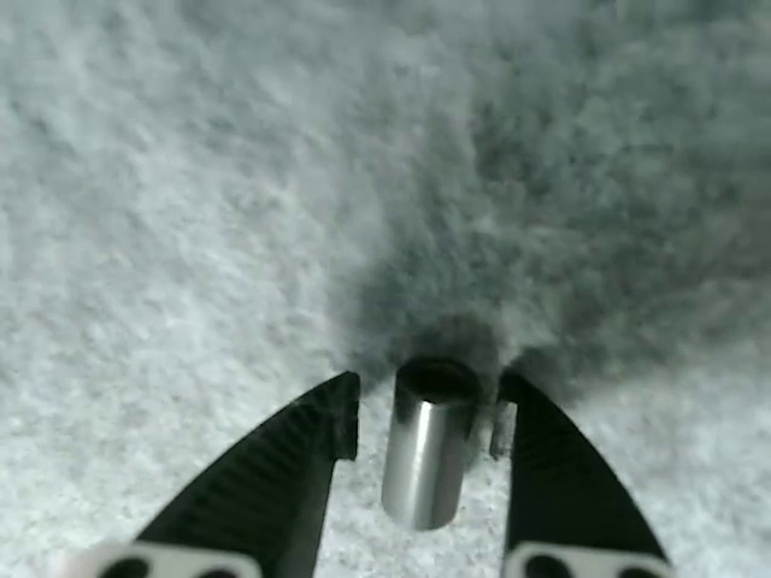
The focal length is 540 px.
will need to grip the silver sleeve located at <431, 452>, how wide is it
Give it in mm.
17 mm

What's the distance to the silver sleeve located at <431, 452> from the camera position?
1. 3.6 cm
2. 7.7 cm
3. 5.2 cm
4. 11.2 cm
4

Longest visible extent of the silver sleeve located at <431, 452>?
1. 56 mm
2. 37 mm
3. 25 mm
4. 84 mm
2

